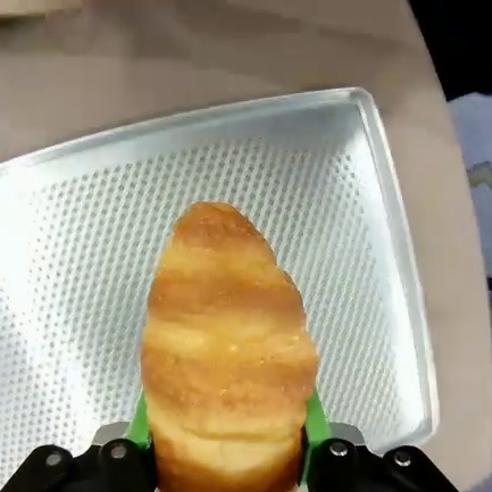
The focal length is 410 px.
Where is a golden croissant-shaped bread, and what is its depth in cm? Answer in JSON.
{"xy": [231, 358], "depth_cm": 10.2}
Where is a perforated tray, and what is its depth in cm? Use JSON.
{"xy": [24, 261], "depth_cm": 27.6}
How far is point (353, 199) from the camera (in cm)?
30.2
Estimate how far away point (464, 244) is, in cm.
31.8
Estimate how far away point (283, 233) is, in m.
0.297
